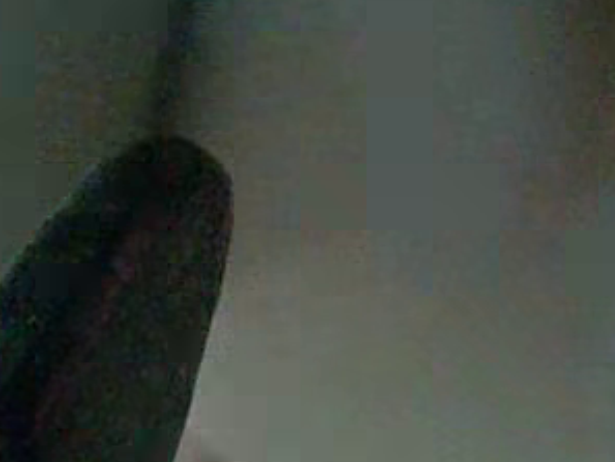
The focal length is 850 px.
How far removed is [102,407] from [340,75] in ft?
0.470

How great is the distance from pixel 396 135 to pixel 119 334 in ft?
0.442

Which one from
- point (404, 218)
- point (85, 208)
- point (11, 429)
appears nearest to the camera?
point (11, 429)

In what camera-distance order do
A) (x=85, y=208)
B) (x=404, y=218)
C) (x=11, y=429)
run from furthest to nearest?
(x=404, y=218)
(x=85, y=208)
(x=11, y=429)

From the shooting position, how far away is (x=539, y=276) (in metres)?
0.198

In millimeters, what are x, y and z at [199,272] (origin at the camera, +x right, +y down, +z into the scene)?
(-11, 4, 94)

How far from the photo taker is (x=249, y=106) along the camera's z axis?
0.208 m

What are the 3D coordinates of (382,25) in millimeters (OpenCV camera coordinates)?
(18, -51, 204)

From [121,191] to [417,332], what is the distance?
0.131 meters

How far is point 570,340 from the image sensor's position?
200 millimetres

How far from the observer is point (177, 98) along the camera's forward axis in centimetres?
21.1

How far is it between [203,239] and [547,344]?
12.9 centimetres

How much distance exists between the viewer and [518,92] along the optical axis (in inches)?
7.73

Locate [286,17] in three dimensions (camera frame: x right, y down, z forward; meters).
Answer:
(-0.005, -0.053, 0.209)

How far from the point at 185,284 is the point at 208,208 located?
10mm

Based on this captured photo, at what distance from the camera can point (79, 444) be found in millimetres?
70

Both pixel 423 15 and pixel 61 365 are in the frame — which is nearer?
pixel 61 365

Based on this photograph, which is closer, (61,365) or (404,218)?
(61,365)

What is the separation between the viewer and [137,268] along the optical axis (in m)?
0.078

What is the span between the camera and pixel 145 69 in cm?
20.2

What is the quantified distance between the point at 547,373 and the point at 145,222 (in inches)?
5.72

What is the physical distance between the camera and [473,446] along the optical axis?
215 mm
